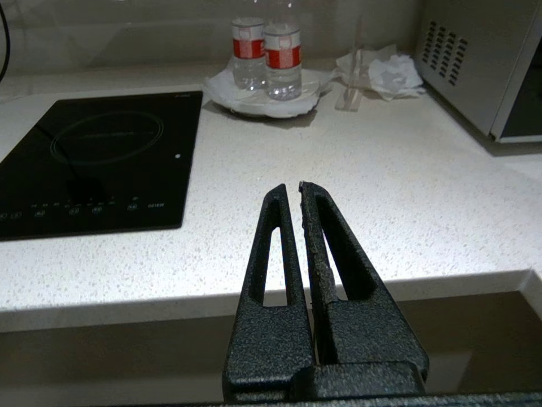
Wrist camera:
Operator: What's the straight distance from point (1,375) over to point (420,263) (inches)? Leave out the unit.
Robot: 21.7
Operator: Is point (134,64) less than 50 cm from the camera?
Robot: no
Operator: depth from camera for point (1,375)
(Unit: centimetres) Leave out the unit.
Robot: 47.3
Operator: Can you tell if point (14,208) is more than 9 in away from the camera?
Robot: yes
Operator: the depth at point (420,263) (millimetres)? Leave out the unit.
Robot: 403
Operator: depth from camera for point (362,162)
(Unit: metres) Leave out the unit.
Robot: 0.560
